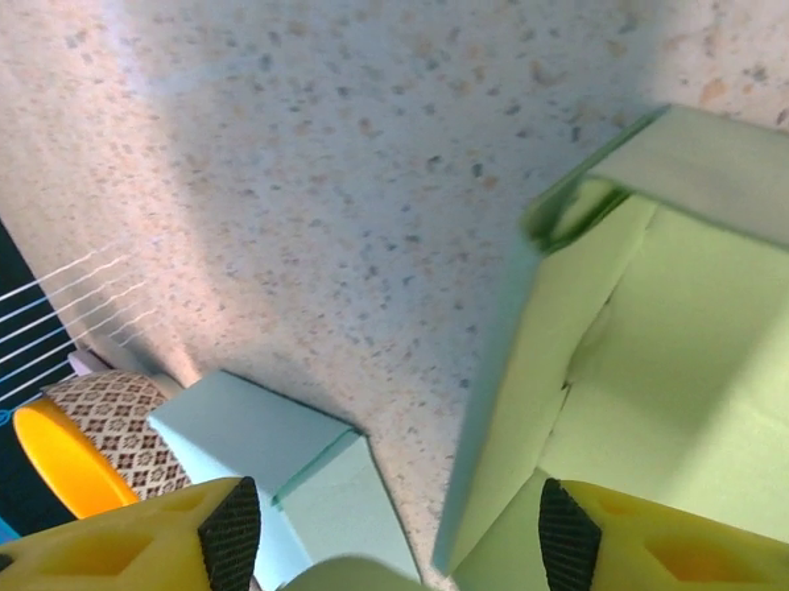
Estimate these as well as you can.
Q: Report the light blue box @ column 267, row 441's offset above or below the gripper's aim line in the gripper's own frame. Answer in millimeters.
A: 64 mm down
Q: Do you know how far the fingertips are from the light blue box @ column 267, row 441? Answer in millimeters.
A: 123 mm
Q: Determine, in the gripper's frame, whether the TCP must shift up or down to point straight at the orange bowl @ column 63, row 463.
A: Down
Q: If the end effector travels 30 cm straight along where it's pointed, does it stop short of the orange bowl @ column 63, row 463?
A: Nope
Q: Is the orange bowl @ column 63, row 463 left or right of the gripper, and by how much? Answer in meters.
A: 0.212 m to the left
